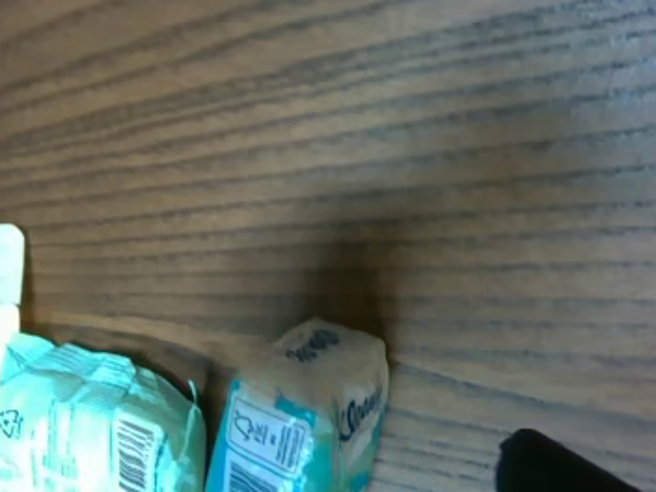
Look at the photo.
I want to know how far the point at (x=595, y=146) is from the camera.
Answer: 0.149 meters
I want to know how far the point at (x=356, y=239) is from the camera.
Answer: 0.168 meters
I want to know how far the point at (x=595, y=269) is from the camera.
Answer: 0.153 meters
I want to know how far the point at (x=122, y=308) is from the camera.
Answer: 0.193 meters
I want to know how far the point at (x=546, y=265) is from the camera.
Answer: 0.156 meters
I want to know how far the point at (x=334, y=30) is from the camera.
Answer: 0.161 meters
